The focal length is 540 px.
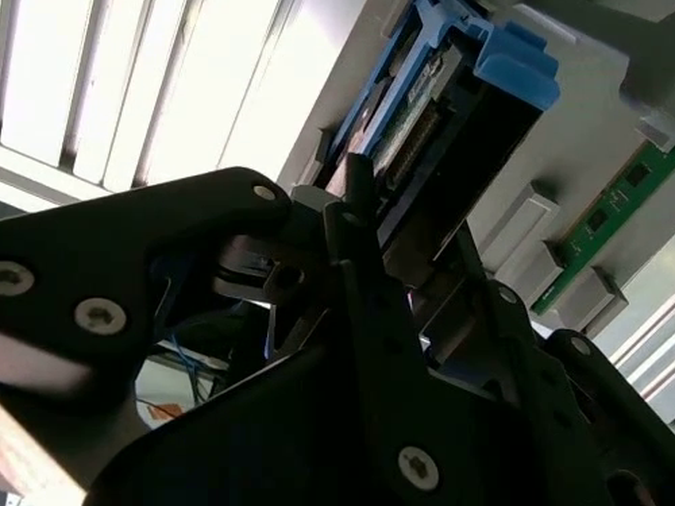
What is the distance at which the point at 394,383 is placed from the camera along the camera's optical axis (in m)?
0.077

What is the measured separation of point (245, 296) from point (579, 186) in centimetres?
22.4

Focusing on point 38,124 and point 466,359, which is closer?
point 466,359

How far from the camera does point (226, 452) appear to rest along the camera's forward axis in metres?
0.065

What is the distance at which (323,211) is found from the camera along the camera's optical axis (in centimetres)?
12.0

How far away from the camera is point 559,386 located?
0.093 meters

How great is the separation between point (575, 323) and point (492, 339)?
220 millimetres

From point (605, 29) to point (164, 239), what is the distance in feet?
0.443

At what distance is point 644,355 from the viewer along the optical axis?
0.344m

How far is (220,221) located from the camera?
0.099 metres

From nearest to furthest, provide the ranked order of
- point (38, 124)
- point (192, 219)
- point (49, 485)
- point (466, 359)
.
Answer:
point (49, 485)
point (192, 219)
point (466, 359)
point (38, 124)

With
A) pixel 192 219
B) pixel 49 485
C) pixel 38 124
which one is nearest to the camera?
pixel 49 485

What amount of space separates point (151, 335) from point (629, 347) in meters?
0.348

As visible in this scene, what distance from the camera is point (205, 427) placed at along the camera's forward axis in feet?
0.221

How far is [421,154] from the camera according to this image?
12.1cm

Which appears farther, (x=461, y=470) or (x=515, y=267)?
(x=515, y=267)

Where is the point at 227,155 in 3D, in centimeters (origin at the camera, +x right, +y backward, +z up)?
(-5.9, -29.0, 5.3)

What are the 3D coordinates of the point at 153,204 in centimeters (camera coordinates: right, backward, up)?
(-3.2, -9.5, 0.9)

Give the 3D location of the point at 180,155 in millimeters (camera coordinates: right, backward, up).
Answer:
(-85, -292, 53)

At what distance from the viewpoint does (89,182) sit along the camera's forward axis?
304 millimetres

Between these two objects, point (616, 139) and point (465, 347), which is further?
point (616, 139)

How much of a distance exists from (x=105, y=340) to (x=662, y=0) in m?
0.267
